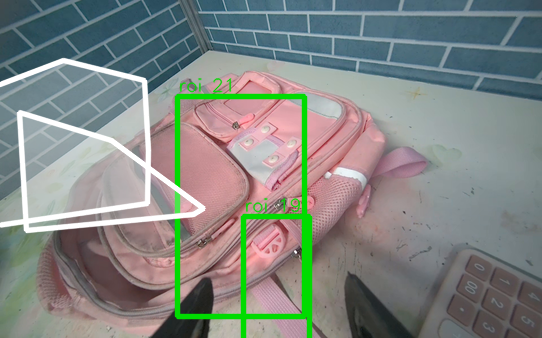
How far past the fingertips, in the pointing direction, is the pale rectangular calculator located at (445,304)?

0.042 meters

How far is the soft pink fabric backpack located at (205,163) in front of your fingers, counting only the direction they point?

0.176 meters

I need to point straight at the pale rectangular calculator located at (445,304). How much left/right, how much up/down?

Right by 0.156 meters, down by 0.087 meters

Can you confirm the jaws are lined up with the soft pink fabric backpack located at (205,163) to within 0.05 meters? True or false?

False

